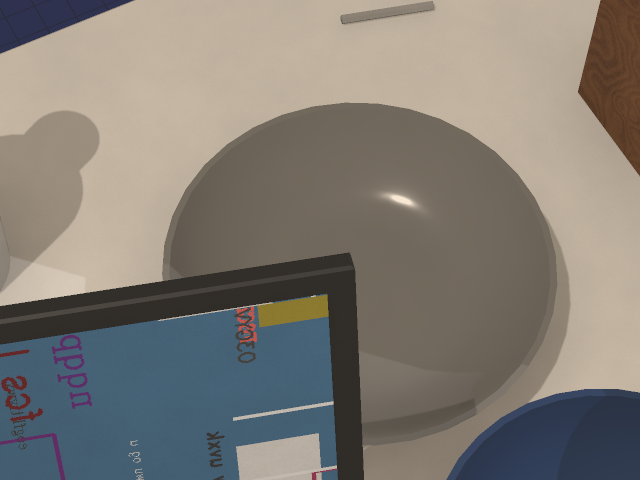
(1) Where along the depth axis is the surface at (519,274), counting from the camera? Answer in inches.
Solution: Roughly 30in.
(2) Where along the depth axis is the bowl seen at (408,244), counting from the camera? Answer in inches.
Solution: Roughly 31in.
(3) Where along the depth axis is the surface at (453,178), counting from the camera? Answer in inches.
Solution: Roughly 31in.
(4) Where along the depth axis is the surface at (227,334), counting from the camera? Answer in inches.
Solution: Roughly 21in.
(5) Where along the depth axis is the surface at (543,2), counting from the camera? Answer in inches.
Solution: Roughly 34in.
(6) Where along the depth axis is the surface at (33,340), counting from the camera? Answer in inches.
Solution: Roughly 21in.
(7) What's the camera depth reading for the surface at (485,456)? Answer in inches.
Solution: Roughly 27in.
